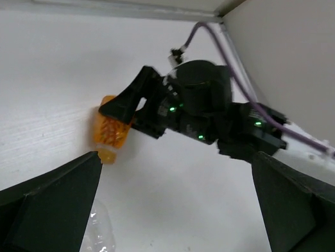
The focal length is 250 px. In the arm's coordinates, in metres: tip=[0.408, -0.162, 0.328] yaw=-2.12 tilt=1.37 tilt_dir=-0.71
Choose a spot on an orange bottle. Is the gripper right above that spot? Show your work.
Orange bottle: pixel (109, 128)
Where the gripper would land: (51, 207)
Error right in the picture ~ 0.057 m
Error up in the picture ~ 0.129 m
Picture right, in the arm's axes = (cos(yaw), sin(yaw)) = (cos(-2.12), sin(-2.12)) = (-0.522, -0.853)
Picture up, in the arm's axes = (-sin(yaw), cos(yaw)) = (0.853, -0.522)
Move = error right * picture right + error up * picture up = 0.057 * (-0.522, -0.853) + 0.129 * (0.853, -0.522) = (0.080, -0.116) m
New position = tip + move = (0.408, -0.162) + (0.080, -0.116) = (0.488, -0.278) m
Length of the move = sqrt(0.080**2 + (-0.116)**2) = 0.141 m
Lined up (within 0.02 m)? 0.141 >= 0.02, so no
